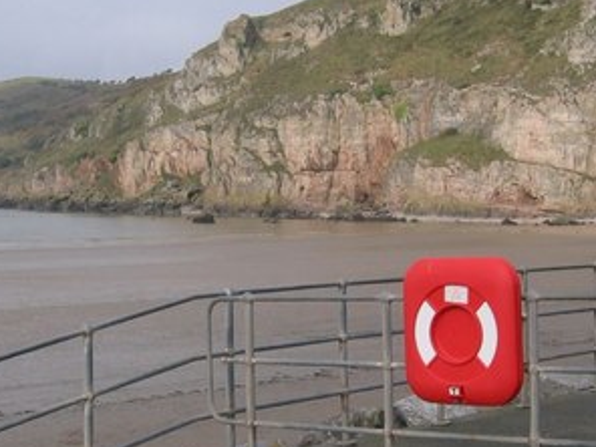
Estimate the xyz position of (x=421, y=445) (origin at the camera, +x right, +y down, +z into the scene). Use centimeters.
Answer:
(93, 168, 875)

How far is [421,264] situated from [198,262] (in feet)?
127

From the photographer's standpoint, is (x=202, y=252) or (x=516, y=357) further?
(x=202, y=252)

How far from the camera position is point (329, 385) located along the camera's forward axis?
685 inches

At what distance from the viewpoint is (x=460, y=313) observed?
665cm

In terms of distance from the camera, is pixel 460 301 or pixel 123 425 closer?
pixel 460 301

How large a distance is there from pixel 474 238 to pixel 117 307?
34.8 meters

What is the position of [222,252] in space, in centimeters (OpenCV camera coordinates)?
(-338, 131, 5178)

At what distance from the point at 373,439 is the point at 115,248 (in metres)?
48.4

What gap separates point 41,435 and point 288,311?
471 inches

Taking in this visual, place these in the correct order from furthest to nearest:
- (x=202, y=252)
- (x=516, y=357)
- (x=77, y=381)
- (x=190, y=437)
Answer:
1. (x=202, y=252)
2. (x=77, y=381)
3. (x=190, y=437)
4. (x=516, y=357)

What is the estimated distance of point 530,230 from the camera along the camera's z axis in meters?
69.4

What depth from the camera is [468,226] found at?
3033 inches

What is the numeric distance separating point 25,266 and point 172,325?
20682 mm

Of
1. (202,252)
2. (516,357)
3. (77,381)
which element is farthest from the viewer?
(202,252)

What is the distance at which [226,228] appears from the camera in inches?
3137

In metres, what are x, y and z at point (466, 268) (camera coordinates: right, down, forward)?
(0.96, 0.26, 6.64)

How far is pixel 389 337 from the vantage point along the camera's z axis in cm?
712

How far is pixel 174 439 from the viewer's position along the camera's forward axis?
46.2ft

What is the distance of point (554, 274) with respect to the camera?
34.2m

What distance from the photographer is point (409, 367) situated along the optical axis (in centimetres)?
682

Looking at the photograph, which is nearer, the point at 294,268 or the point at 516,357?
the point at 516,357

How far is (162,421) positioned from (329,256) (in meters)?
32.6
